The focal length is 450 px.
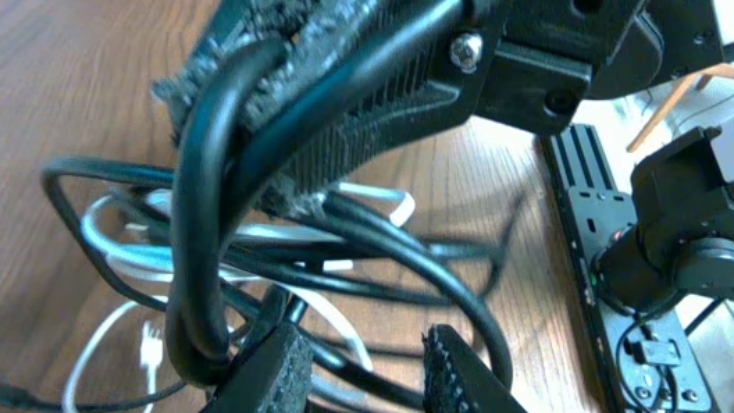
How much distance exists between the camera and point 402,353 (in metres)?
0.35

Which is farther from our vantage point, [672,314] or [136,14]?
[136,14]

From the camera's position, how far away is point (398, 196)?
1.443 feet

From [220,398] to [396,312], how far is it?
1.042ft

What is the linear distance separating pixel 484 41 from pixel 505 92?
0.02 meters

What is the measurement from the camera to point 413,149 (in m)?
0.48

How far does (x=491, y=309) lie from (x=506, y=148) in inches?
7.79

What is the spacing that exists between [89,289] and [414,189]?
292 millimetres

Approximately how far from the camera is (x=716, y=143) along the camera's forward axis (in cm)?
27.4

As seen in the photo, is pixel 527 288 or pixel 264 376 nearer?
pixel 264 376

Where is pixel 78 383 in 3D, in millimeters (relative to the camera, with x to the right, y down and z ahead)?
(-199, 122, 313)

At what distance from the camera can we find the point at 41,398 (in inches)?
11.99

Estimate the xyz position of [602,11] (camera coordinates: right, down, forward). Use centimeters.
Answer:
(5.2, -4.3, 9.7)

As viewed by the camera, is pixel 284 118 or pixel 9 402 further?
pixel 9 402

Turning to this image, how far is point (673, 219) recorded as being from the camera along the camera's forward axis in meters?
0.29

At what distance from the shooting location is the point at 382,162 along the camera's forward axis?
1.524ft

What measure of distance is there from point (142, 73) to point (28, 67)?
0.12m

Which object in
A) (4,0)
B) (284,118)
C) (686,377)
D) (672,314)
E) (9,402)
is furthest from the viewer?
(4,0)

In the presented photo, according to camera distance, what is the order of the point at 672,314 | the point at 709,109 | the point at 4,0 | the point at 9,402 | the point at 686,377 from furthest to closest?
the point at 709,109 > the point at 4,0 > the point at 672,314 > the point at 686,377 > the point at 9,402

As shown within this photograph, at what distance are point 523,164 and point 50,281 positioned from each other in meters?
0.45

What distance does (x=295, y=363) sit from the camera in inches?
3.52

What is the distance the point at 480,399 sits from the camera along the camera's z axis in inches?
2.56

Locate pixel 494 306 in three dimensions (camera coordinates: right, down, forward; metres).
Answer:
(0.109, 0.085, 0.388)
